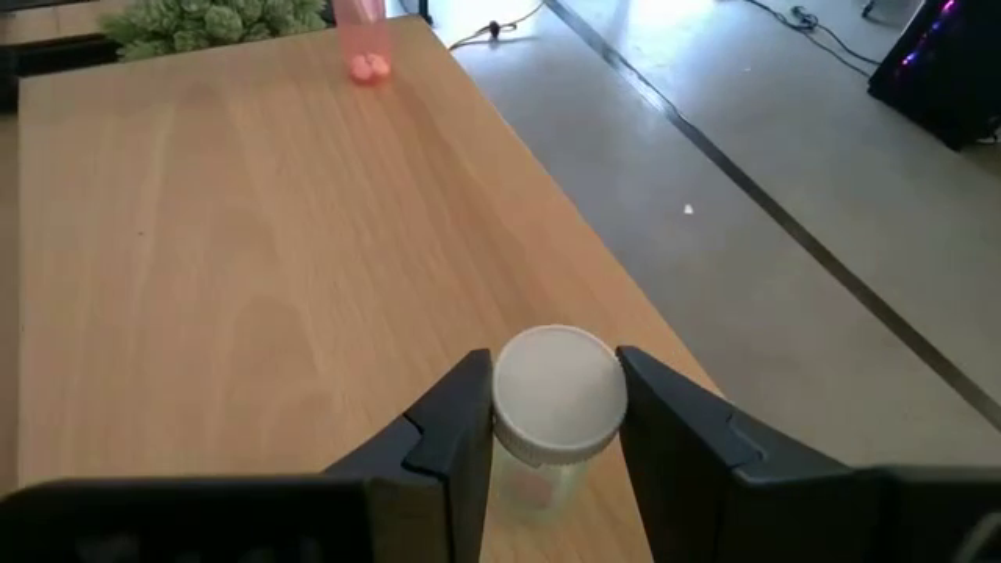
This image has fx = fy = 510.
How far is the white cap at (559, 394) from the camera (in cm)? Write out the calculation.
Real span ≈ 2.5 cm
Edges: (559, 326), (559, 463)
Span in the image = 463 − 326 = 137 px
Depth = focal length × real span ÷ span in the image = 510 × 2.5 ÷ 137 = 9.3 cm
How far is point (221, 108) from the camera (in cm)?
22.9
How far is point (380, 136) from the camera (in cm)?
22.5
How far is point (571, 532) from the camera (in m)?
0.135
